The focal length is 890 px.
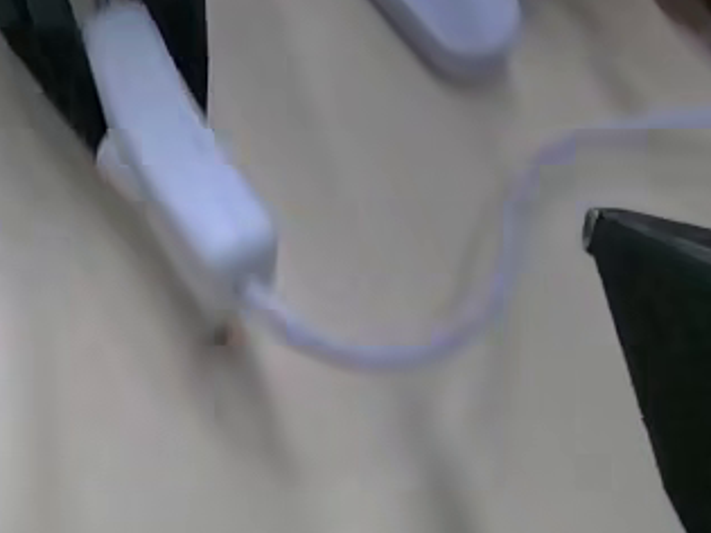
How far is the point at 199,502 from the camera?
0.186 meters

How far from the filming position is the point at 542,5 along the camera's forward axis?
28.3 centimetres

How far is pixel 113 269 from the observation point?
0.647 feet

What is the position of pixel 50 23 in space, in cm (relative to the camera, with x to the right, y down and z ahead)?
(-5.5, -4.4, 15.3)

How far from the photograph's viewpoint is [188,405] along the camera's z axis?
19.3 cm

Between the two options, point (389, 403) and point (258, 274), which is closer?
point (258, 274)

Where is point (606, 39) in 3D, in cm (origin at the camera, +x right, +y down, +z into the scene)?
(7.7, -7.1, 28.6)

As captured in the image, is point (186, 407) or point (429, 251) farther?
point (429, 251)

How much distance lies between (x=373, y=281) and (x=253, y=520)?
0.064 m

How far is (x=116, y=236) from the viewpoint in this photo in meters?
0.200

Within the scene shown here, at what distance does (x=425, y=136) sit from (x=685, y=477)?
164mm

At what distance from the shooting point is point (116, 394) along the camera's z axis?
18.8 cm

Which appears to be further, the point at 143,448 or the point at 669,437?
the point at 143,448

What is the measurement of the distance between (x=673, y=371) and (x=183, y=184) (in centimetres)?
8.2

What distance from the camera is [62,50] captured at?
15.4 centimetres

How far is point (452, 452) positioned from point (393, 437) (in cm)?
1.4

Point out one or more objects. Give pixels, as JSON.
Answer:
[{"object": "cord", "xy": [504, 249]}]

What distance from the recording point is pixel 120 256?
0.199m
